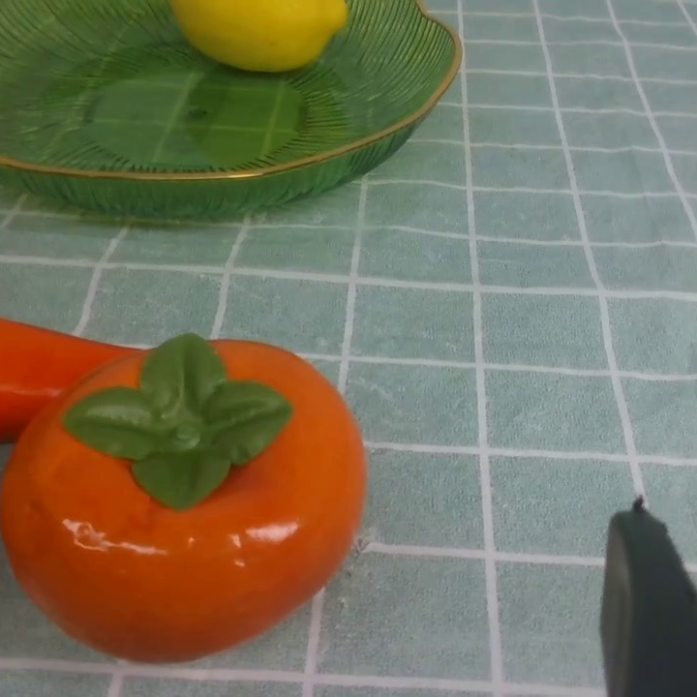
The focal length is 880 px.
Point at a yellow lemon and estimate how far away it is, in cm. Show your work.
Pixel: (260, 35)
Edges: (185, 36), (333, 36)
Apparent span = 333 - 185 = 148 px
Physical span ≈ 7.5 cm
Depth = focal length · physical span / apparent span = 880 · 7.5 / 148 = 44.6 cm
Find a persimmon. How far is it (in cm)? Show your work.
Pixel: (183, 485)
Edges: (31, 597), (341, 397)
Apparent span = √((341 - 31)² + (597 - 397)²) = 369 px
Physical span ≈ 8.8 cm
Depth = focal length · physical span / apparent span = 880 · 8.8 / 369 = 21.0 cm
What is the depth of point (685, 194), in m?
0.401
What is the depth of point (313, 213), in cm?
37.6
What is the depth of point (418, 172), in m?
0.405
